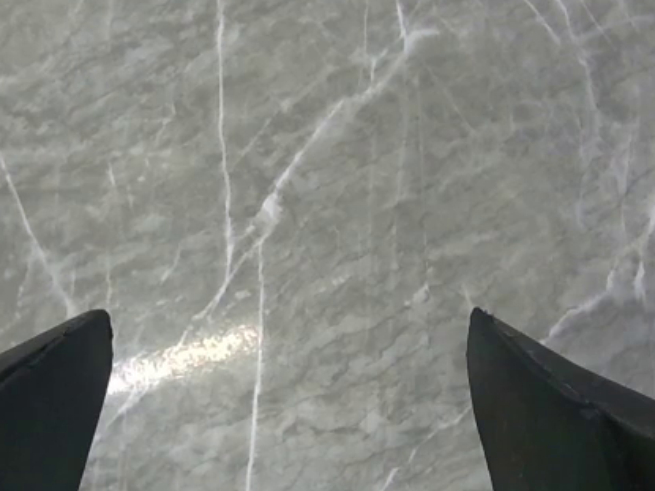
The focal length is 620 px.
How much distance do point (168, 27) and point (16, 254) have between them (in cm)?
17.8

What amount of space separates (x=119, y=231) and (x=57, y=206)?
4.6cm

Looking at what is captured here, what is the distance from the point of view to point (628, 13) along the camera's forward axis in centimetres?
37.6

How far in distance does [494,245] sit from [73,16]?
314 millimetres

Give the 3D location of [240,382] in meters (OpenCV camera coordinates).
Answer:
(-0.052, 0.081, 0.366)

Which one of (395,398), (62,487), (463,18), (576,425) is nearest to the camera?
(576,425)

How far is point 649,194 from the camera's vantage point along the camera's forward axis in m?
0.359

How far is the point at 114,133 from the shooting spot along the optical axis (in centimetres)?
39.7

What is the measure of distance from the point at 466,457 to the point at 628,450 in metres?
0.290

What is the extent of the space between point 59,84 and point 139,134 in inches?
2.72

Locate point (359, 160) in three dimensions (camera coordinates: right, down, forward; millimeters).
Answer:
(19, -52, 379)

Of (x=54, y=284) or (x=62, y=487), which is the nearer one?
(x=62, y=487)

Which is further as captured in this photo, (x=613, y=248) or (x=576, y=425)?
(x=613, y=248)

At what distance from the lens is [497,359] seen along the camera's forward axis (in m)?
0.125

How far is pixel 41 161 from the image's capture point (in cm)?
39.9

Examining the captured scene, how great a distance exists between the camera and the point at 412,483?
1.141ft

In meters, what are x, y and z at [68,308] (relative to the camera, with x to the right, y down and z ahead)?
(-0.163, 0.040, 0.383)

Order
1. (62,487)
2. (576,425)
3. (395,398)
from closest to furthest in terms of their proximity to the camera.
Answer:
(576,425)
(62,487)
(395,398)

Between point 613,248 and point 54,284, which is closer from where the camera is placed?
point 613,248

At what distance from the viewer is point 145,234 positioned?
0.385 m

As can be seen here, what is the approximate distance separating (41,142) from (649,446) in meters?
0.409

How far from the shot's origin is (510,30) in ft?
1.251

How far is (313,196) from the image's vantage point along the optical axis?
378mm
